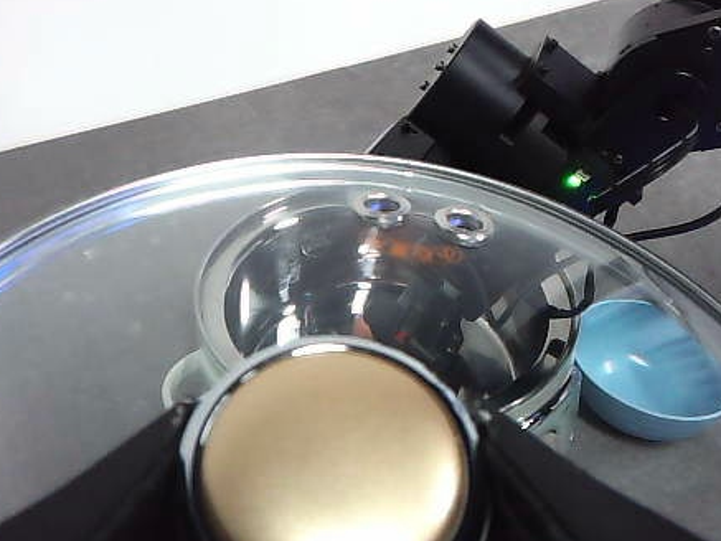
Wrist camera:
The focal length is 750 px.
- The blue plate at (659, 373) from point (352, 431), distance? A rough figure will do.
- 51 cm
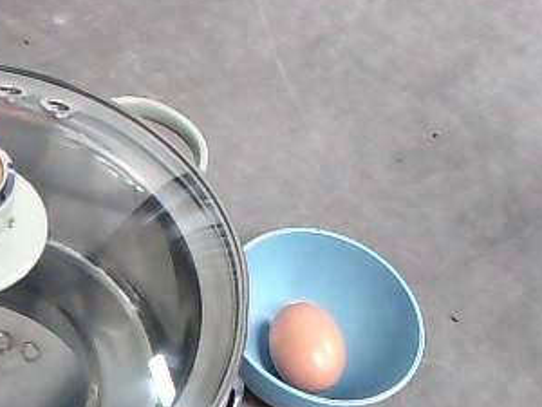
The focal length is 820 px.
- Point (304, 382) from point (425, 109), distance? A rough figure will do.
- 33 cm
